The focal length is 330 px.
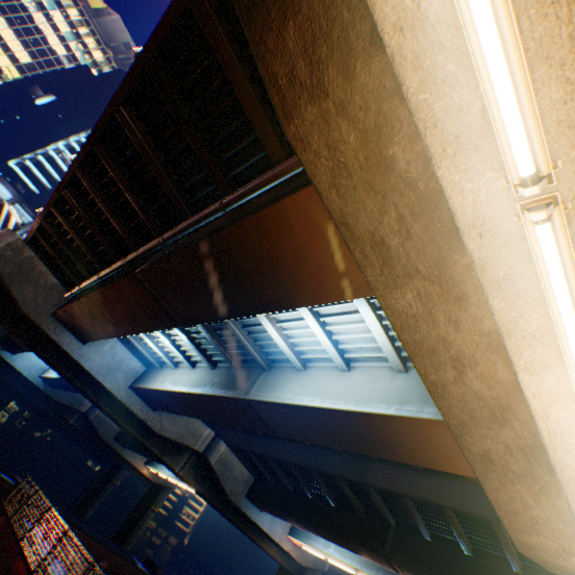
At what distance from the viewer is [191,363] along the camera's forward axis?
15.6 m

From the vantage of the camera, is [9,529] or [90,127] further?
[90,127]

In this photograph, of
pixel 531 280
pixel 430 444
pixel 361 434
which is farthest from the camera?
pixel 361 434

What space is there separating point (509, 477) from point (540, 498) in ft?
1.91

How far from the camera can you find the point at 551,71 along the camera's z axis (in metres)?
1.89

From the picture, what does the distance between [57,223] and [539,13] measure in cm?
1639

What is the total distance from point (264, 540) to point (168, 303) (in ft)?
78.0

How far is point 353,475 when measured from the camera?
15.4 metres

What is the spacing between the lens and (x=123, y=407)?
19239mm

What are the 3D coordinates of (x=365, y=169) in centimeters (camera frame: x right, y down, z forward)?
(79, -120, 343)

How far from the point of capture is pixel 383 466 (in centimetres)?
1497

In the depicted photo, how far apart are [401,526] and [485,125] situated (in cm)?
1895

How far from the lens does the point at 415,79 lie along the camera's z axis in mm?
2231

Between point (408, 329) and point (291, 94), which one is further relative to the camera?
point (408, 329)

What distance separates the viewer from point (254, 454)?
2136 centimetres

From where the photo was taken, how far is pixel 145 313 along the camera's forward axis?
10907mm

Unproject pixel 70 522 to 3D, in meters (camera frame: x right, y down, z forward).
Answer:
(-14.17, 15.35, 21.60)

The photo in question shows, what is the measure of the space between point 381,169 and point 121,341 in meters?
18.7

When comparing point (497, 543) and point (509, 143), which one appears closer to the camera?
point (509, 143)

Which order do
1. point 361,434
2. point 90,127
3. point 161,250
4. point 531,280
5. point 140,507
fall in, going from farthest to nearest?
point 90,127 > point 140,507 > point 161,250 > point 361,434 > point 531,280

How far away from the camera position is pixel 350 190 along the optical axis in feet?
12.0

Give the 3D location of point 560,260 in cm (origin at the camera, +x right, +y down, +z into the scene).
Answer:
(202, -19, 244)

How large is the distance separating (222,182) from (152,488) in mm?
49490
